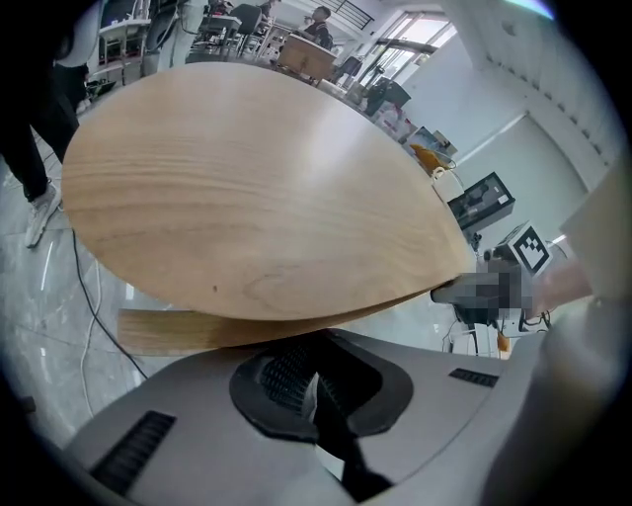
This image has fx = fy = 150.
Need depth of the spot at pixel (x=402, y=339) from the camera. Use cm.
72.0 cm.
What's the range from the camera to the spot at pixel (x=439, y=318)? Use cm.
104.2 cm.
Depth to the spot at pixel (x=444, y=309), please. Use cm.
115.6 cm.
Which one is deeper in the image, the spot at pixel (x=393, y=335) or the spot at pixel (x=432, y=162)?
The spot at pixel (x=432, y=162).
The spot at pixel (x=440, y=147) is how far from the camera? Use cm.
147.6 cm.
What is the depth value of the spot at pixel (x=428, y=143)? Use cm.
159.8 cm.
